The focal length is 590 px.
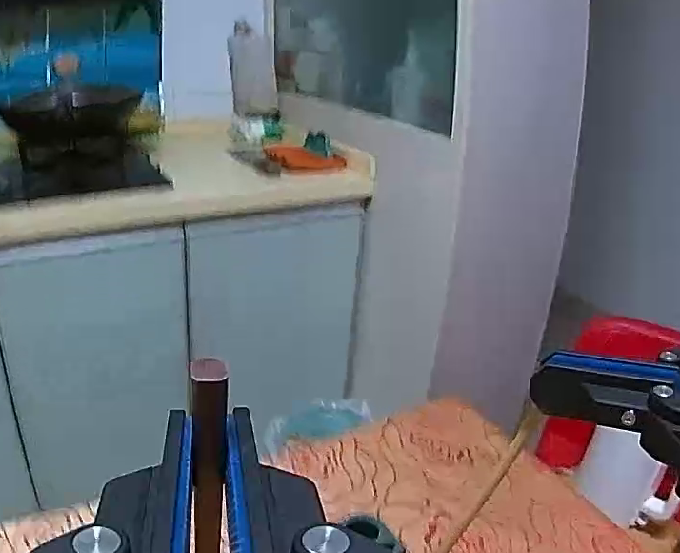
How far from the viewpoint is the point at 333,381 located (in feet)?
4.466

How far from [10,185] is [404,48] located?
0.803m

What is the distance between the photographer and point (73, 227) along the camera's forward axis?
921 millimetres

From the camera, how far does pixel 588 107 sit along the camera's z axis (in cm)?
215.5

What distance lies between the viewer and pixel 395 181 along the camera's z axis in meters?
1.115

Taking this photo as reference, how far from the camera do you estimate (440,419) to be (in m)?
0.656

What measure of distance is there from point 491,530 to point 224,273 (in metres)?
0.742

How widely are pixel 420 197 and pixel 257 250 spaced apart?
0.325 meters

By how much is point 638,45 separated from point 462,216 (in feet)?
4.976

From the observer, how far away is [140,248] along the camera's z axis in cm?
99.5

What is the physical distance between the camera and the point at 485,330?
111.7 cm

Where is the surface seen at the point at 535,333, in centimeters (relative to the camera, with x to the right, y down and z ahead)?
(42.3, 11.6, 120.7)

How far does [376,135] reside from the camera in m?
1.152

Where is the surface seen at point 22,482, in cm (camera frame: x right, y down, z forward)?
(-65.6, 44.7, 106.0)

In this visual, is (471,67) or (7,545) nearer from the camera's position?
(7,545)

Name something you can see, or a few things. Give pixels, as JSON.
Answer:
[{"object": "dark brown chopstick", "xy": [206, 511]}, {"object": "light chopstick", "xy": [486, 491]}]

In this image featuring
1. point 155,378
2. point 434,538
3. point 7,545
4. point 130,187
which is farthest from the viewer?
point 155,378

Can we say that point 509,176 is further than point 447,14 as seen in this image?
Yes
